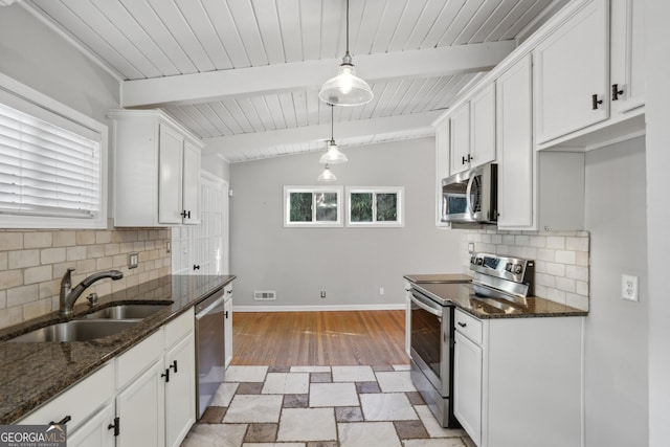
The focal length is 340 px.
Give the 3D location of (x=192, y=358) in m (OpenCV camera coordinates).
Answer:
(-0.95, 0.90, 2.24)

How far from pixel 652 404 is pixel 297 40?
8.16 ft

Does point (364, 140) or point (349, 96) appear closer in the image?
point (349, 96)

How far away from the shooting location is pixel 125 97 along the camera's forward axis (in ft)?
8.47

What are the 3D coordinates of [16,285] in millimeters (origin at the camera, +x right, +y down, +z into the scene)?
(-1616, 313, 1713)

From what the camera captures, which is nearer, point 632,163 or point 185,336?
point 632,163

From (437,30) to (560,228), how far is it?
158cm

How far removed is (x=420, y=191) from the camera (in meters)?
5.75

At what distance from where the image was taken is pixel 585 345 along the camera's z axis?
6.37 feet

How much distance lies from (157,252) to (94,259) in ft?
2.78

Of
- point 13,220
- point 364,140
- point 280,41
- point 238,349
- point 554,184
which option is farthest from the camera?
point 364,140

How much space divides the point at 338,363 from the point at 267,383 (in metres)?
0.77

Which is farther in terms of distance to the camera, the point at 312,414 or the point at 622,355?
the point at 312,414

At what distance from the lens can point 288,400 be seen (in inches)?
107

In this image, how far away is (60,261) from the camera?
198 centimetres

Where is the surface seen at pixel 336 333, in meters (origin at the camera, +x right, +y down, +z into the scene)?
(0.02, 1.44, 4.43)

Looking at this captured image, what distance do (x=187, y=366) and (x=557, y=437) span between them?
227 centimetres

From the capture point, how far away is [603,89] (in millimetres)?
1473

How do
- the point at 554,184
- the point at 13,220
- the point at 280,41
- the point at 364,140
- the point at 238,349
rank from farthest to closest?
the point at 364,140 > the point at 238,349 > the point at 280,41 > the point at 554,184 > the point at 13,220

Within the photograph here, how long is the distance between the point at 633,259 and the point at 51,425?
2488 mm

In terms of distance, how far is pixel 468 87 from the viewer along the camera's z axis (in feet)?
11.2

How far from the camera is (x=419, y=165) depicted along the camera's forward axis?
576 centimetres

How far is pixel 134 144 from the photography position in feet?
8.05
